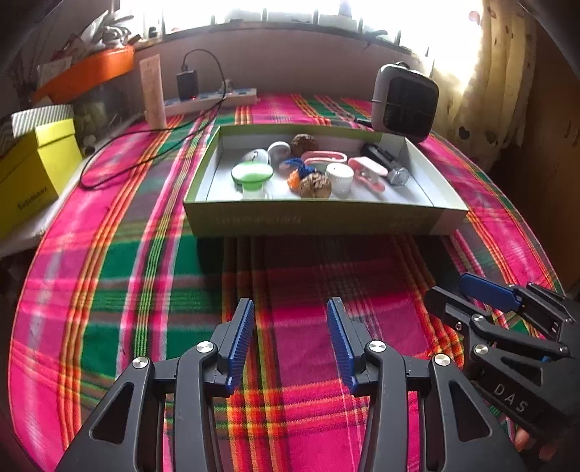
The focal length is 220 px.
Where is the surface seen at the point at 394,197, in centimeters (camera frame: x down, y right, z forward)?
(-5.1, 10.9, 21.1)

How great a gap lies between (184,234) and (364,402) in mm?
173

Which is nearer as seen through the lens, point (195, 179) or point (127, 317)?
point (127, 317)

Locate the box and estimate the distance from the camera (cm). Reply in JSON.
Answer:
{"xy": [319, 219], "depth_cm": 15.5}

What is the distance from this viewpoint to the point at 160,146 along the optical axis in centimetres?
26.8

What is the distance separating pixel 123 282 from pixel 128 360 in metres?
0.06

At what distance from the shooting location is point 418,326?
0.13 m

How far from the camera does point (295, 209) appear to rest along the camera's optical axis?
146 mm

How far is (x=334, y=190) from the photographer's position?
205 millimetres

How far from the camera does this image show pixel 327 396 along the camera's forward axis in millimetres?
101

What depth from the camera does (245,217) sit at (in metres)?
0.15

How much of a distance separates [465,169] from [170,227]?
1.535ft

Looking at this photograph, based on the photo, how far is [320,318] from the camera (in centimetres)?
13.0

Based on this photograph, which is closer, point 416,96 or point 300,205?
point 300,205

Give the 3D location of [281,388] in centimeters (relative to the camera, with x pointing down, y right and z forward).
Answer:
(7.6, -0.4, 10.3)

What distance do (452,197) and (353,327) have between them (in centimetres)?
18.3

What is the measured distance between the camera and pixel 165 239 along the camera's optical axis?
0.16 meters

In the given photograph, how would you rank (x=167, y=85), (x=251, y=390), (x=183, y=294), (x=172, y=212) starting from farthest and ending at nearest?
(x=167, y=85) → (x=172, y=212) → (x=183, y=294) → (x=251, y=390)

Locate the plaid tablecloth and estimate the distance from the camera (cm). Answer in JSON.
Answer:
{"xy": [108, 253], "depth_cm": 14.8}
